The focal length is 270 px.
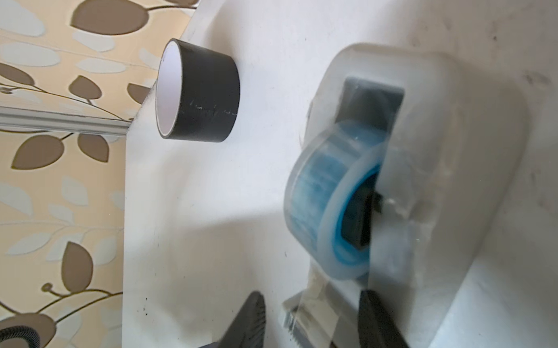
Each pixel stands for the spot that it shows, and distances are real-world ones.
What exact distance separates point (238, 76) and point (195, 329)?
0.262 meters

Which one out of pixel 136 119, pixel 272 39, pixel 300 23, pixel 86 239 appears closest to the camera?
pixel 300 23

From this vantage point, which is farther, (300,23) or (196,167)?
(196,167)

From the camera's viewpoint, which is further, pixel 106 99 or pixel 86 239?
pixel 86 239

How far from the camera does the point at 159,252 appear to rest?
1.508 ft

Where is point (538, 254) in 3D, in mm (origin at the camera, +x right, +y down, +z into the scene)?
(84, 25, 79)

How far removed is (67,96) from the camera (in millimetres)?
640

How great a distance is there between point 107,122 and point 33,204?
0.752 ft

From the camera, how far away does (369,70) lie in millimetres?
76

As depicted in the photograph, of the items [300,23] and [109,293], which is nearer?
[300,23]

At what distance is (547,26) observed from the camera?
74 millimetres

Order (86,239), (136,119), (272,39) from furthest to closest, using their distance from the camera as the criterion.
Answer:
(86,239)
(136,119)
(272,39)

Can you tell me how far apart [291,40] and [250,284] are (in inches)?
7.06

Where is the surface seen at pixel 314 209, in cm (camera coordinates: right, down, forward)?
(1.1, 0.9, 7.7)

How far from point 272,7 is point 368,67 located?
0.538ft

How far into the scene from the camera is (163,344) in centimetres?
42.3

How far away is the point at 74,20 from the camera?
419 millimetres

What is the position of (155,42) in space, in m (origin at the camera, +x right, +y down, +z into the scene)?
(-0.204, -0.211, 0.472)

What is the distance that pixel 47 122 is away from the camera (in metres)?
0.718

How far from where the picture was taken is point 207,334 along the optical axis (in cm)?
29.6

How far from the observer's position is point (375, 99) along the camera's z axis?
0.074m

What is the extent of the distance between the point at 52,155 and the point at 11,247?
20.1 centimetres
